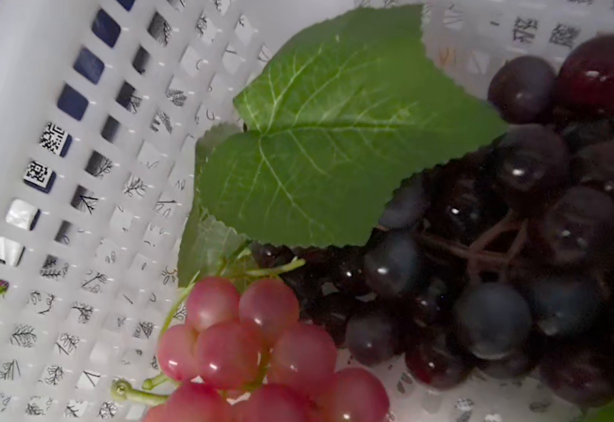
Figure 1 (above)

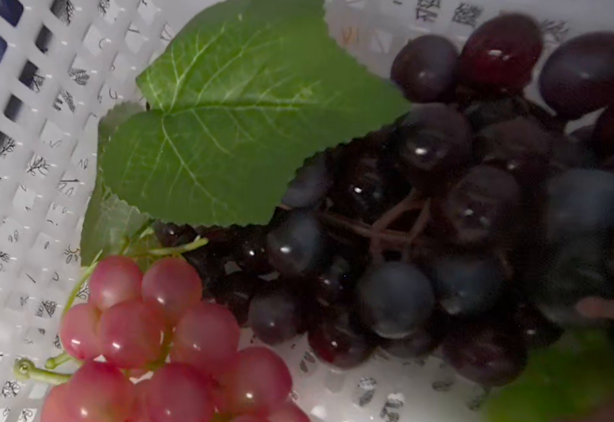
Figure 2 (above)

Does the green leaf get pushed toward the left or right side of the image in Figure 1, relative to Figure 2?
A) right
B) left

A

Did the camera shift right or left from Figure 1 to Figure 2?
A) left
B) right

B

